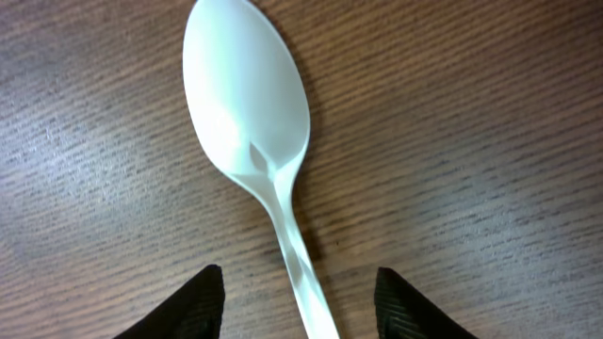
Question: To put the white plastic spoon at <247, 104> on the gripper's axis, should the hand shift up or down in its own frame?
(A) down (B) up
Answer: B

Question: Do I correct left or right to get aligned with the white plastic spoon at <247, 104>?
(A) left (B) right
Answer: A

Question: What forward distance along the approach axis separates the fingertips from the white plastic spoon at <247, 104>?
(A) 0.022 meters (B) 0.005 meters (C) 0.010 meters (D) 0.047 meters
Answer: A

